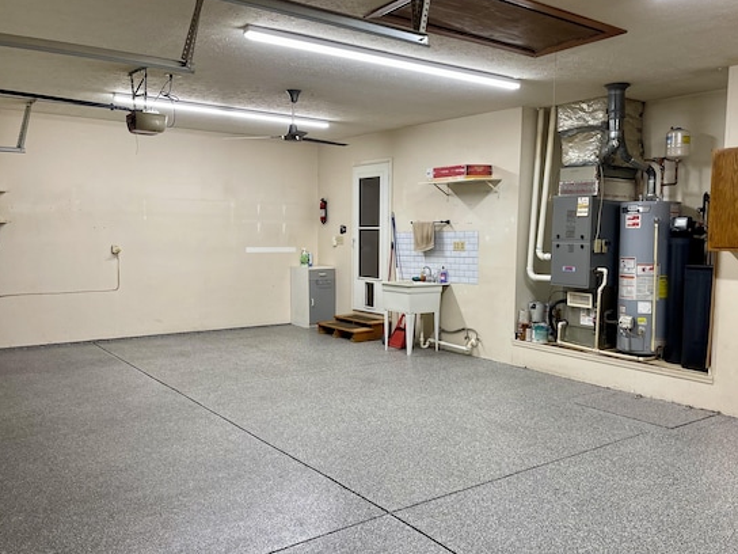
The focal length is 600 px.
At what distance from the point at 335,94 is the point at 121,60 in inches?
110

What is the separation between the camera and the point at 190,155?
8.28 m

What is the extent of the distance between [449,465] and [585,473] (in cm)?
79

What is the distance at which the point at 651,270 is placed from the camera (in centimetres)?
529

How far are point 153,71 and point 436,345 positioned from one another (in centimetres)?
417

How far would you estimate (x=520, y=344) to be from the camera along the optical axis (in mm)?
6344

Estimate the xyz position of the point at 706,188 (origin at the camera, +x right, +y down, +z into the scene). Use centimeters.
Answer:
(314, -83, 554)

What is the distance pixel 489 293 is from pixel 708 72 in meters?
3.00

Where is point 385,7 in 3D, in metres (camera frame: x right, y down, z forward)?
(0.10, -1.53, 3.44)

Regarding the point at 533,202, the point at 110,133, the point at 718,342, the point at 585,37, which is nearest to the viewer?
the point at 585,37

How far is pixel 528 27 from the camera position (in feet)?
12.4

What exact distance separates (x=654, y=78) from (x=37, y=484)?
5375mm

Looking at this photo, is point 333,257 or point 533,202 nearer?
point 533,202

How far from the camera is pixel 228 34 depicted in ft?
13.4

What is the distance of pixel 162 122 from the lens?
5.13 m

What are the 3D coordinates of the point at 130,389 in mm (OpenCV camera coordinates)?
(-2115, 997, 5410)

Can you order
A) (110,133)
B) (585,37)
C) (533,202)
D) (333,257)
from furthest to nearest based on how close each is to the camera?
(333,257)
(110,133)
(533,202)
(585,37)

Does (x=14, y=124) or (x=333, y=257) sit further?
(x=333, y=257)

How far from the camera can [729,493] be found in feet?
10.6

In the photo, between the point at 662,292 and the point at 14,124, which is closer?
the point at 662,292

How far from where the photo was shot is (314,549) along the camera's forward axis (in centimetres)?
267

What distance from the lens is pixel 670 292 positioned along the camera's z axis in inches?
207

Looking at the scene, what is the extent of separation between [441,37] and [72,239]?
213 inches
